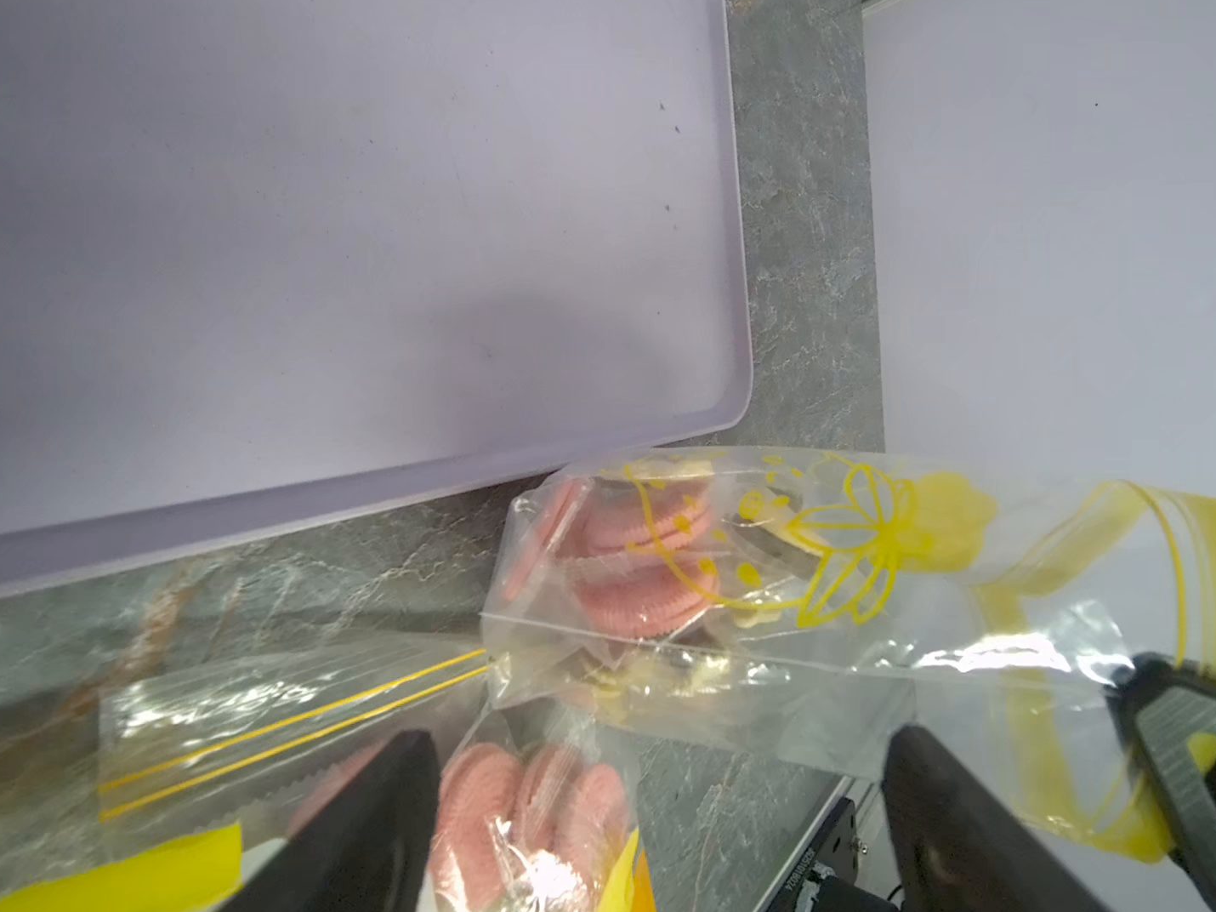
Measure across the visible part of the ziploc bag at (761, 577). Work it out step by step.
Real size ≈ 16.6 cm
Edge pixels: (509, 516), (1130, 667)
Size in pixels = √((1130 − 509)² + (667 − 516)²) = 639 px
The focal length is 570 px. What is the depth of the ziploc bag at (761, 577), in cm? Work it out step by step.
Distance from the camera = focal length × real size / size in pixels = 570 × 16.6 / 639 = 14.8 cm
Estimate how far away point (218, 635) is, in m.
0.16
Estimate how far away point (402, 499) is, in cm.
18.4
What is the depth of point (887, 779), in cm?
9.6
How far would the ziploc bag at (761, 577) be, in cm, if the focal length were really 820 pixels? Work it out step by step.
Distance from the camera = focal length × real size / size in pixels = 820 × 16.6 / 639 = 21.3 cm
